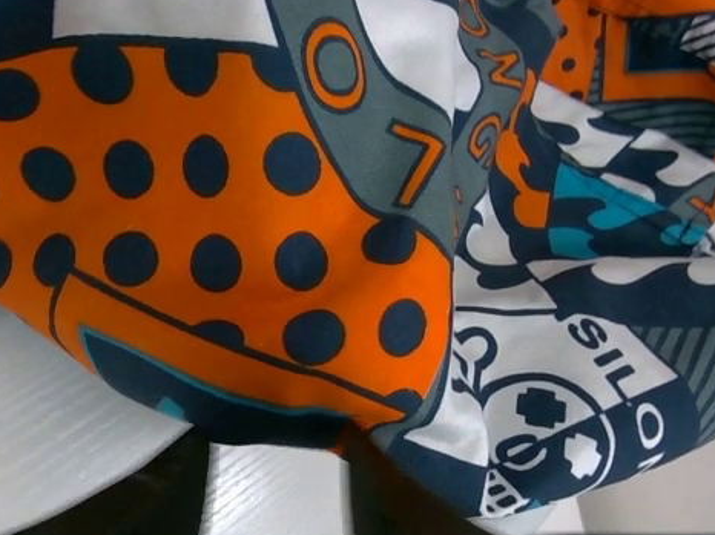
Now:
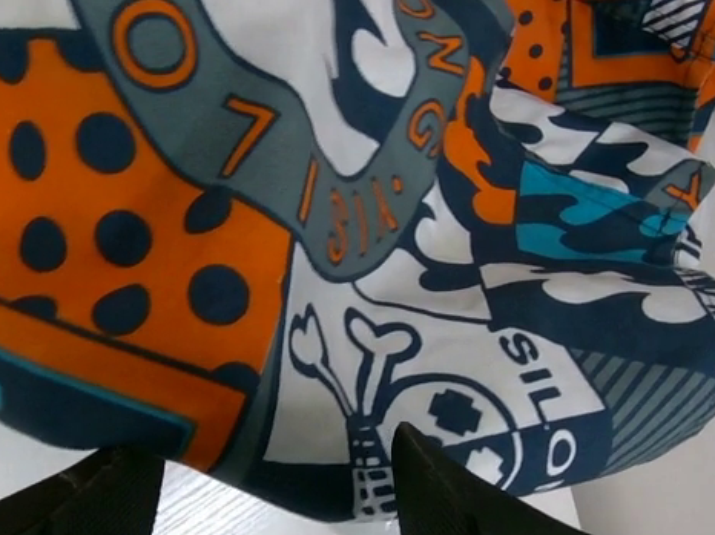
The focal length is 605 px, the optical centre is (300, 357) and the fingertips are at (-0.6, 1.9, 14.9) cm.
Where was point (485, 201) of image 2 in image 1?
[523, 204]
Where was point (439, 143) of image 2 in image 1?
[493, 152]
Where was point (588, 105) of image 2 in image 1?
[618, 118]
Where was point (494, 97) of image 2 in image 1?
[536, 98]
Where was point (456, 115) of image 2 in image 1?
[509, 125]
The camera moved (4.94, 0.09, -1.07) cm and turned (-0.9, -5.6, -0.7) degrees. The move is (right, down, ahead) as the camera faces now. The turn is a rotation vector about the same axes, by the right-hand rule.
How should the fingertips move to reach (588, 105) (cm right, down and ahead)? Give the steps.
Same point in image 1: (618, 118)
Lens distortion: small
Corrected for the turn = (618, 118) rotated by (0.9, 5.6, 0.7) degrees = (704, 97)
Disparity in x = 704 - 588 = 116 px
Pixels from centre = 704 - 300 = 404 px
Depth = (focal length * move right - pixels from centre * move ahead) / disparity = (605 * 4.94 - 404 * (-1.07)) / 116 = (2988.7 - (-432.28)) / 116 = 3420.98 / 116 = 29.5 cm
Right of the camera: about 14.2 cm
Down from the camera: about -12.5 cm
From the fingertips = (right, down, depth) - fingertips = (14.2, -12.5, 29.5) - (-0.6, 1.9, 14.9) = (14.8, -14.4, 14.6) cm
Is that point where the fingertips would close? no
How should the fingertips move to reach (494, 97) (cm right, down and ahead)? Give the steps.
Same point in image 1: (536, 98)
Lens distortion: small
Corrected for the turn = (536, 98) rotated by (0.9, 5.6, 0.7) degrees = (612, 78)
Disparity in x = 612 - 494 = 118 px
Pixels from centre = 612 - 300 = 312 px
Depth = (focal length * move right - pixels from centre * move ahead) / disparity = (605 * 4.94 - 312 * (-1.07)) / 118 = (2988.7 - (-333.84)) / 118 = 3322.54 / 118 = 28.2 cm
Right of the camera: about 9.1 cm
Down from the camera: about -12.2 cm
From the fingertips = (right, down, depth) - fingertips = (9.1, -12.2, 28.2) - (-0.6, 1.9, 14.9) = (9.7, -14.1, 13.3) cm
Is that point where the fingertips would close? no
